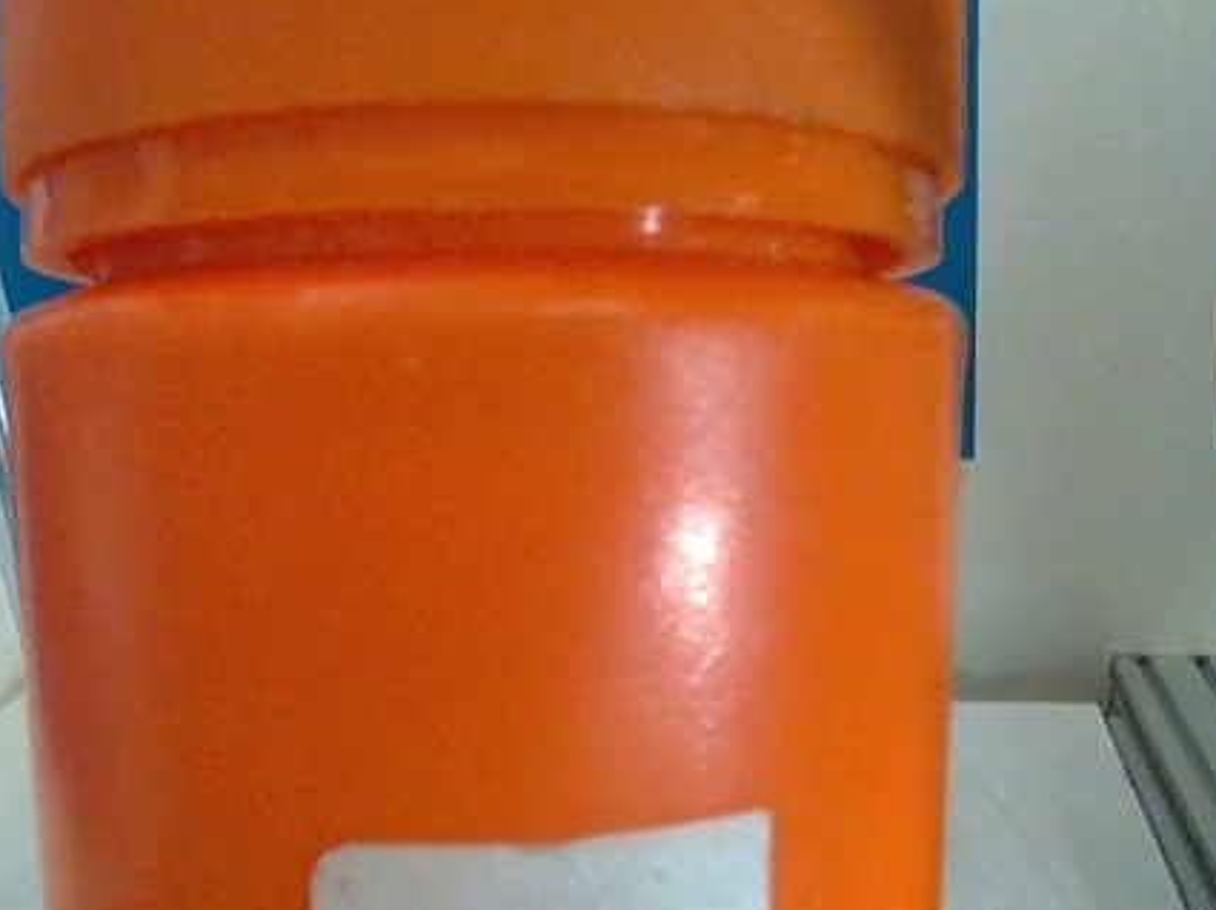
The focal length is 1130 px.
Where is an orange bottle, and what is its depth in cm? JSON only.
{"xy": [479, 570], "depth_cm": 5.0}
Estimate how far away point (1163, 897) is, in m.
0.462
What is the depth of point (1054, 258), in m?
0.589
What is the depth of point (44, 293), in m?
0.781
